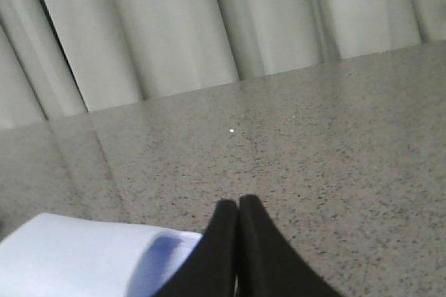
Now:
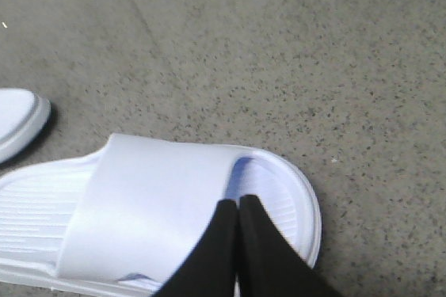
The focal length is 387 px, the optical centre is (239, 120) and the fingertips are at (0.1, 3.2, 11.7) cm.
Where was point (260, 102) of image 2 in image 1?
[199, 207]
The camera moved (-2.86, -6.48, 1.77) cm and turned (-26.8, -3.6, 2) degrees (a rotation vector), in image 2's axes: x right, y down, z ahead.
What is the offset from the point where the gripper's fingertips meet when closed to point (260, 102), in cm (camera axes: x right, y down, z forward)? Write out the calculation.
Same point in image 1: (199, 207)
Lens distortion: small
Without the rotation = (199, 207) rotated by (26.8, 3.6, -2) degrees = (224, 24)
Disparity in y = 24 - 102 = -78 px
Pixels from centre = 24 - 120 = -96 px
Depth = (focal length * move down - pixels from centre * move ahead) / disparity = (387 * (-6.48) - (-96) * 1.77) / (-78) = (-2507.76 - (-169.92)) / (-78) = -2337.84 / (-78) = 30.0 cm
Right of the camera = (x - centre x) * depth / focal length = (260 - 239) * 30.0 / 387 = 1.6 cm
Down from the camera = (y - centre y) * depth / focal length = (102 - 120) * 30.0 / 387 = -1.4 cm
From the fingertips = (right, down, depth) - fingertips = (1.6, -1.4, 30.0) - (0.1, 3.2, 11.7) = (1.5, -4.6, 18.3) cm
If I closed now, would that point be between the fingertips? no
